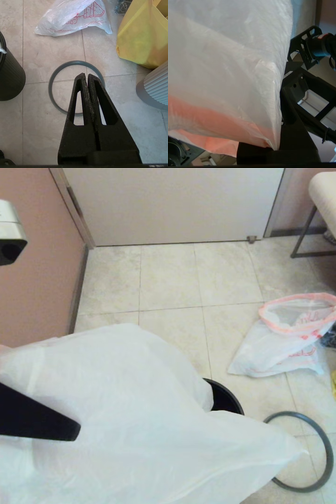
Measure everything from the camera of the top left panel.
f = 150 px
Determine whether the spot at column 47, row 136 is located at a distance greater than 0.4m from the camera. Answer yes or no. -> Yes.
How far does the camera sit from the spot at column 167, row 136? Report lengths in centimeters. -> 63.7cm.
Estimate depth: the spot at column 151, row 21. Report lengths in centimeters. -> 48.6cm.
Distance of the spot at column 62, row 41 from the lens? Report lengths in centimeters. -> 73.9cm.
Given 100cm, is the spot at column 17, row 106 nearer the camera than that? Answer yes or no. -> Yes.
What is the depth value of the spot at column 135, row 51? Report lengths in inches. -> 24.7in.
